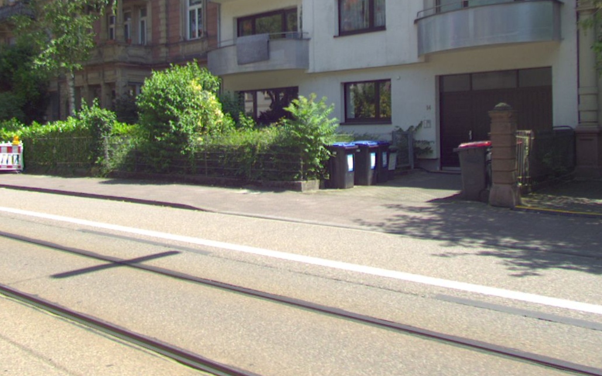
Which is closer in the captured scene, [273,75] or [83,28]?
[273,75]

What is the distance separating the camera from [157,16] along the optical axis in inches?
987

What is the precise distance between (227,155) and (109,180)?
17.0 feet

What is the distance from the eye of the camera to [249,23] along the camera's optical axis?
22007mm

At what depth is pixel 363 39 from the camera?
1844 centimetres

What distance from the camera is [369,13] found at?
73.5 feet

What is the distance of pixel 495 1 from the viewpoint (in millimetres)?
16512

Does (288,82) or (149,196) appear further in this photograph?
(288,82)

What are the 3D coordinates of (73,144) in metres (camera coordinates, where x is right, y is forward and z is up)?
(-7.77, 19.41, 1.43)

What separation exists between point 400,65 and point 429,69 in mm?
892

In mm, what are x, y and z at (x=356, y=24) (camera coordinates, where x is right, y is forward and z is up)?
(1840, 19241, 5313)

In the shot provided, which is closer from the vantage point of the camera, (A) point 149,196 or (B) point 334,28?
(A) point 149,196

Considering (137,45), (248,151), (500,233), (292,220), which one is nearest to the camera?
(500,233)

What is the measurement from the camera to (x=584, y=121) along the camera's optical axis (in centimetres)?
1494

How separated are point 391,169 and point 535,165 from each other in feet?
13.2

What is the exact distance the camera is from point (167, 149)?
16335mm

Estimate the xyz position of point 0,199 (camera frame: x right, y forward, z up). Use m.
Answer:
(-8.12, 15.37, -0.32)

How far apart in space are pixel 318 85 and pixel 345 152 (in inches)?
268

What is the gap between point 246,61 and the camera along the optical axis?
20114 mm

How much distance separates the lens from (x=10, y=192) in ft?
54.3

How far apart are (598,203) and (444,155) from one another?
20.1 ft

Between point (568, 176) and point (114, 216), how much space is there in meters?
10.3

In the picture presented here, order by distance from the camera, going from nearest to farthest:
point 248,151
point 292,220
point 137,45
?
1. point 292,220
2. point 248,151
3. point 137,45
